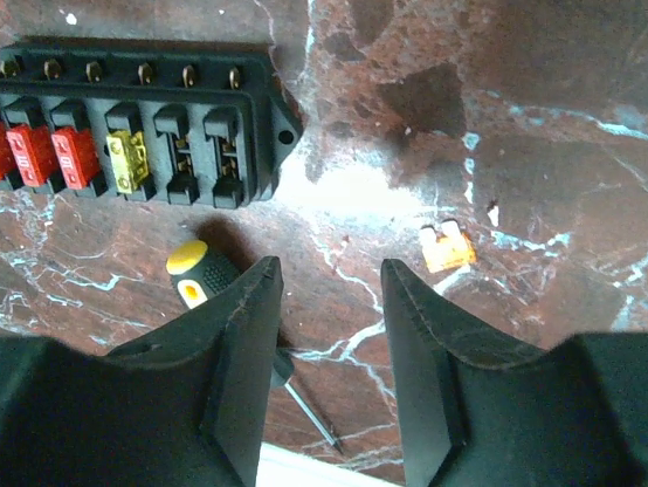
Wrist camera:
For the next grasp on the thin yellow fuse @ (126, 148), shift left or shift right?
Left
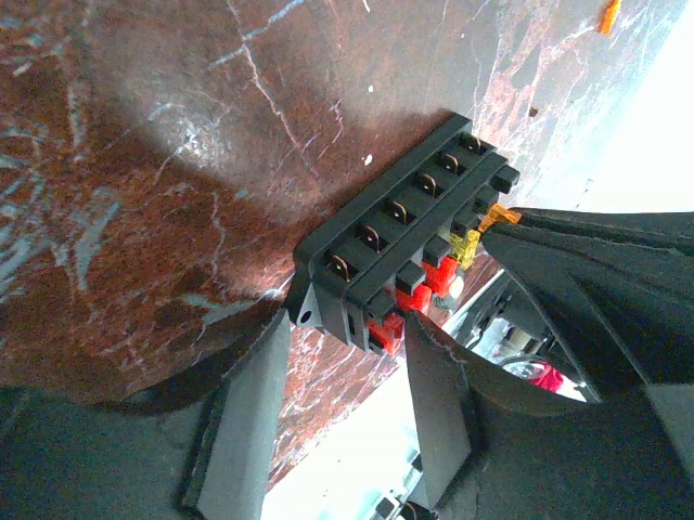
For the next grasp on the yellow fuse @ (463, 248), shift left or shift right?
Right
